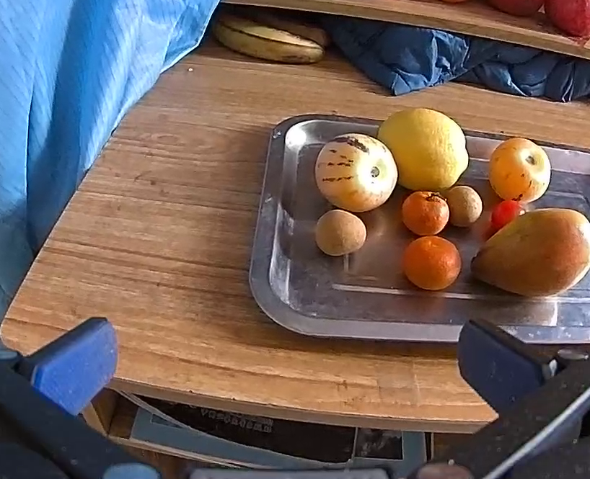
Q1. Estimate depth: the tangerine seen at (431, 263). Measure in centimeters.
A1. 29.4

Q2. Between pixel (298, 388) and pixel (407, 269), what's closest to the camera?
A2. pixel (298, 388)

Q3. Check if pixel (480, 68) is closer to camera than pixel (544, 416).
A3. nope

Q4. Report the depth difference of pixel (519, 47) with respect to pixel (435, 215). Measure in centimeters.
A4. 15.0

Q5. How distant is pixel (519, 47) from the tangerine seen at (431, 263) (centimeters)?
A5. 31.4

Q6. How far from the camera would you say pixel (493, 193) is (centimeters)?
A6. 38.1

